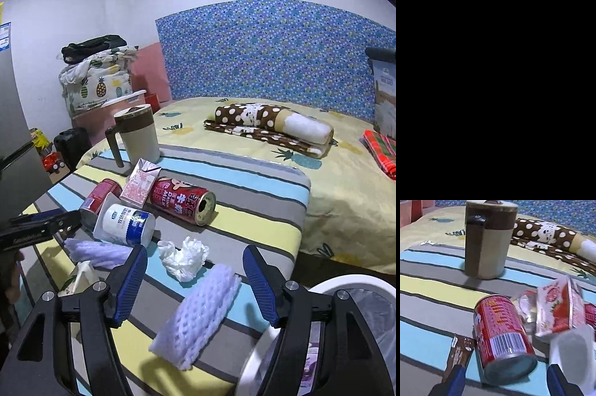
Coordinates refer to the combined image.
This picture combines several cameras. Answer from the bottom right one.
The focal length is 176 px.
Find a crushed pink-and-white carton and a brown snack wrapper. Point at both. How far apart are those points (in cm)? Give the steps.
Crushed pink-and-white carton: pixel (560, 309), depth ≈ 18.7 cm
Brown snack wrapper: pixel (459, 354), depth ≈ 17.7 cm
Gap across the image ≈ 11.9 cm
Depth gap = 18.7 - 17.7 = 1.0 cm
Total distance = √(gap across the image² + depth gap²) = √(11.9² + 1.0²) = 11.9 cm
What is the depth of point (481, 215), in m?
0.217
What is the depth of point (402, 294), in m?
0.240
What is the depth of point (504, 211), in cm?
22.4
